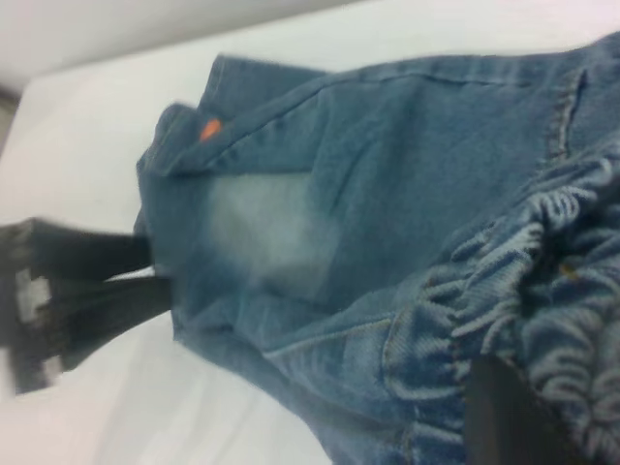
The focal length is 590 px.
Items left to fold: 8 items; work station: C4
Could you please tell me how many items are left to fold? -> There are 8 items left to fold.
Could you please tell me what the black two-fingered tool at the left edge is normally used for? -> It is normally used for gripping and picking things up.
How far from the camera would you say the point @ <184, 281> is (inches)? -> 16.2
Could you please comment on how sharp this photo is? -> The photo is rather soft and blurry overall.
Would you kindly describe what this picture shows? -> A crumpled blue denim item with a gathered section and a small orange spot lies on a white surface, with dark gripper fingers reaching in at the edge.
